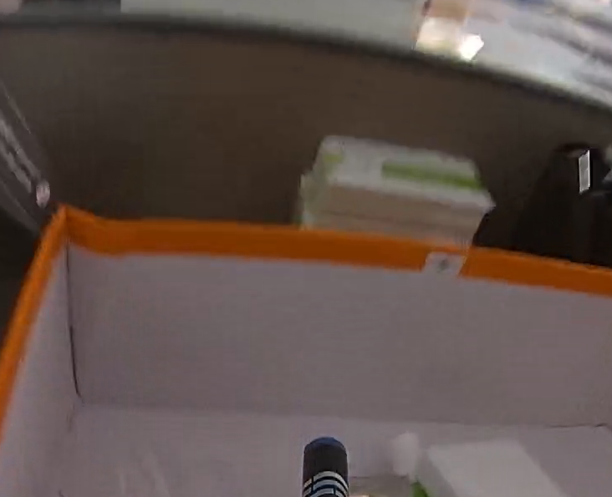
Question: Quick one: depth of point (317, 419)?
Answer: Roughly 10.9 in.

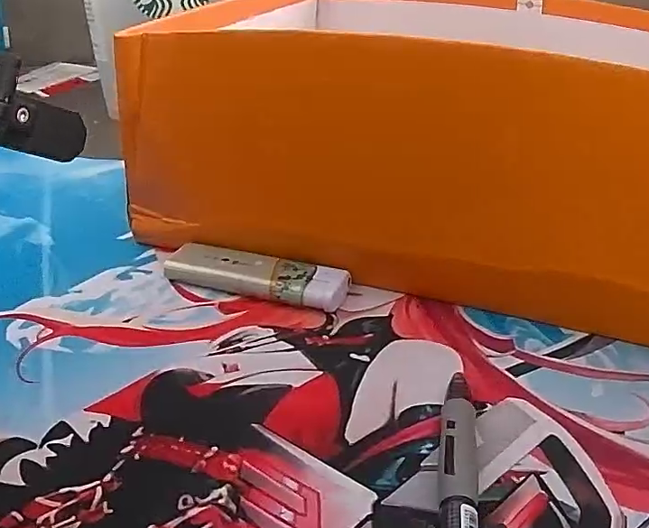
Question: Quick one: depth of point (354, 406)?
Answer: Roughly 8.4 in.

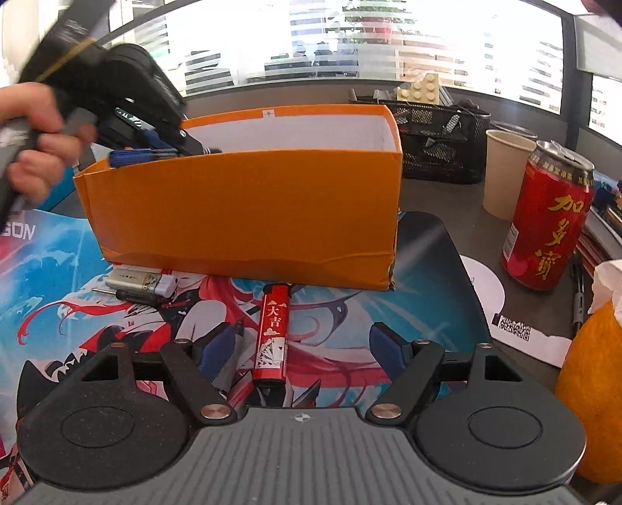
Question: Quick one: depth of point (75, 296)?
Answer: Roughly 8.9 in.

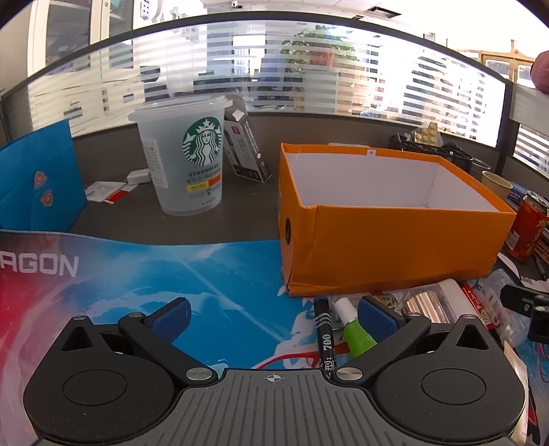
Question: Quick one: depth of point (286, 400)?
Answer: Roughly 1.9 in.

